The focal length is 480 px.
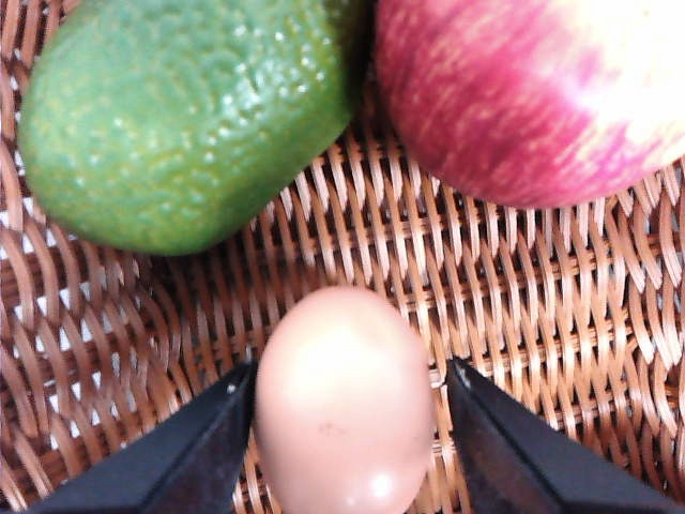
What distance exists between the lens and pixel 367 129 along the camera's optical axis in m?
0.133

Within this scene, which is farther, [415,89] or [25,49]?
[25,49]

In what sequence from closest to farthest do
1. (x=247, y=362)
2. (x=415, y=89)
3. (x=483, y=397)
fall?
(x=415, y=89)
(x=483, y=397)
(x=247, y=362)

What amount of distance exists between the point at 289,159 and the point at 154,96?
0.030 m

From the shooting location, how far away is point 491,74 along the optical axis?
0.235 ft

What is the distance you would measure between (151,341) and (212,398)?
40 mm

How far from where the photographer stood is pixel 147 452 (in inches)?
3.23

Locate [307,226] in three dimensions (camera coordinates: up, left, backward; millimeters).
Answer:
(8, 14, -137)

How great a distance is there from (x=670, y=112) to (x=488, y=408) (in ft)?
0.206

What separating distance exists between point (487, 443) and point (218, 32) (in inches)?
3.69

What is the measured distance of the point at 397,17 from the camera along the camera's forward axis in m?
0.078

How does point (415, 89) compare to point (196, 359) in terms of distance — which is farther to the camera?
point (196, 359)

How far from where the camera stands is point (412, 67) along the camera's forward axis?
8.0 cm

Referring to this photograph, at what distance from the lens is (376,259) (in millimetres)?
139

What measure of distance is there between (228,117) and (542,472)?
0.079m

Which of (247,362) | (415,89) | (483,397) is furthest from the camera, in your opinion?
(247,362)

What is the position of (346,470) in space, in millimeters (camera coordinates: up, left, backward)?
(-43, 2, -97)

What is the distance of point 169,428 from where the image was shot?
0.090 m

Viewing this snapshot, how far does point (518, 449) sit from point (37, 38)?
136 millimetres

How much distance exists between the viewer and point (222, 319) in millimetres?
137

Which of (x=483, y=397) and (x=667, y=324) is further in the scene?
(x=667, y=324)

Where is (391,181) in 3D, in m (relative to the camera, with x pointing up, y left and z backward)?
(0.021, -0.010, -0.136)

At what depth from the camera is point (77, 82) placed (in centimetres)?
8.0
